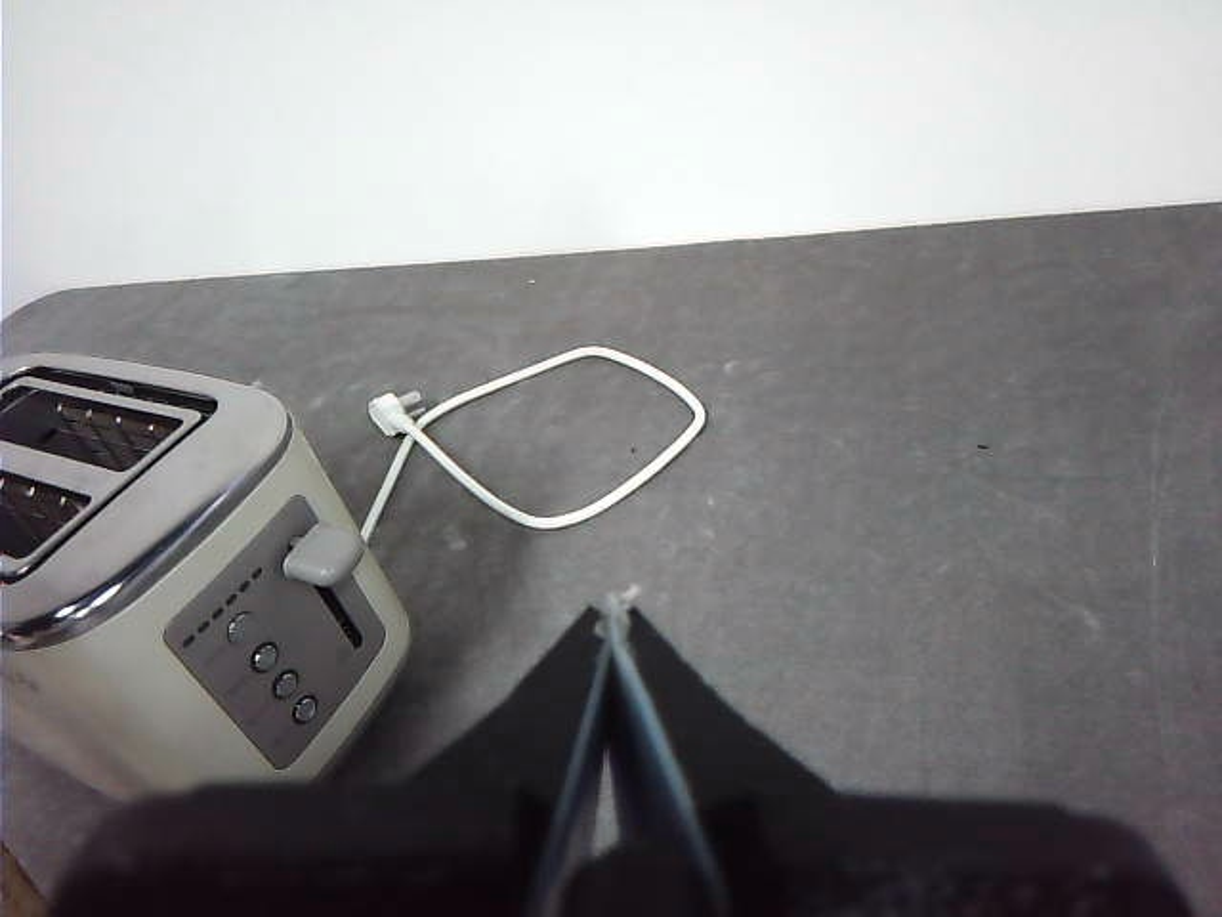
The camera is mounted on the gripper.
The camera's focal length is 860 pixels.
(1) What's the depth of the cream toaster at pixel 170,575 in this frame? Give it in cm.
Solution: Depth: 34 cm.
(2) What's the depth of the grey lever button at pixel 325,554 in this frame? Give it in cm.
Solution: Depth: 38 cm.
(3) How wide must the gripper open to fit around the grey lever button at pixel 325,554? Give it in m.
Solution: The grey lever button at pixel 325,554: about 0.03 m.
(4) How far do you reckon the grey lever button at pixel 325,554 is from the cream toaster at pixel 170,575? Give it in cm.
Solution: About 6 cm, straight-line.
